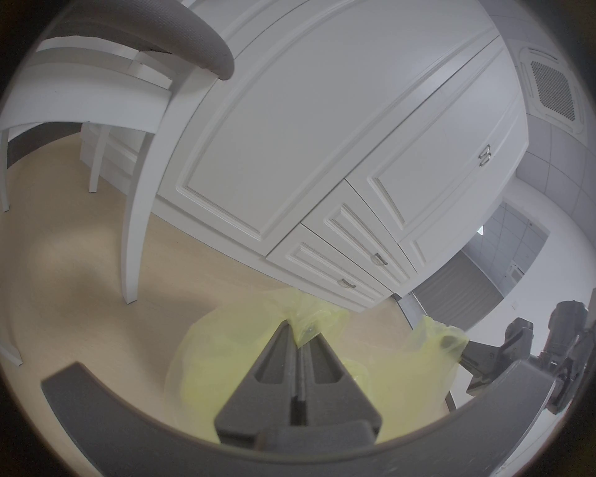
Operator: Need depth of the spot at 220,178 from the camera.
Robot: 37.9 cm from the camera.
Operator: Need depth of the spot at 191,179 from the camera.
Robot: 36.5 cm from the camera.
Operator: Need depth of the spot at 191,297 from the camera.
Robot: 34.9 cm from the camera.
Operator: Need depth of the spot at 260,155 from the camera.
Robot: 36.1 cm from the camera.
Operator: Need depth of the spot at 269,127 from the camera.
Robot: 32.5 cm from the camera.
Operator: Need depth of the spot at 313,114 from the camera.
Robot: 31.7 cm from the camera.
